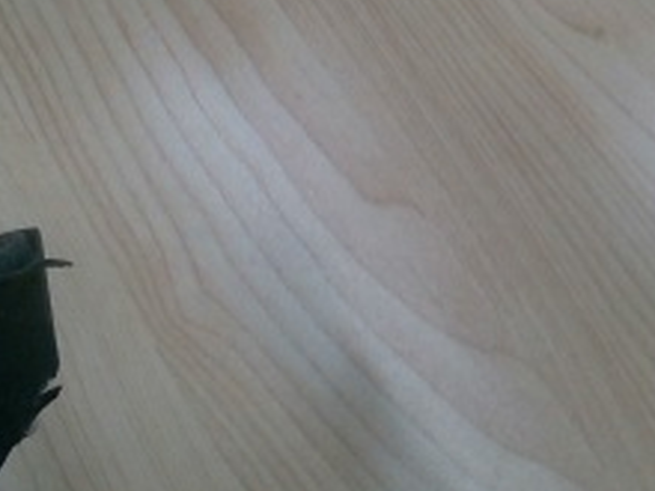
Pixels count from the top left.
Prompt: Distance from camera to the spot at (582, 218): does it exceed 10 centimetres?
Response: yes

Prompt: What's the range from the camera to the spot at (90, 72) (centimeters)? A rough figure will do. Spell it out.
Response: nineteen centimetres

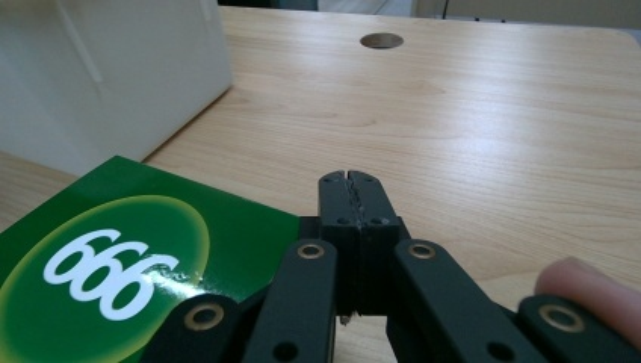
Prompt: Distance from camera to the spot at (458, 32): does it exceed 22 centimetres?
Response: yes

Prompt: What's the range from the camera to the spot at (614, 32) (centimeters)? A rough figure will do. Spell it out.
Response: thirty-five centimetres

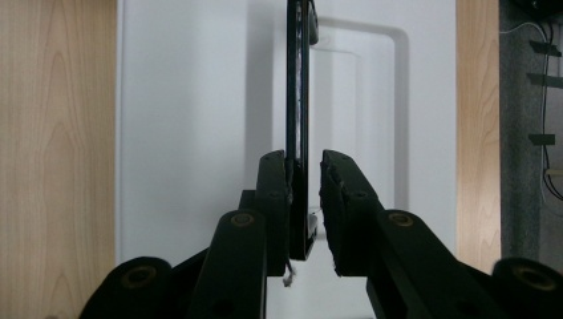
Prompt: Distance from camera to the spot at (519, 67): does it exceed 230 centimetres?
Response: no

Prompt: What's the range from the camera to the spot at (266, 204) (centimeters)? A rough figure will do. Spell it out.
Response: seven centimetres

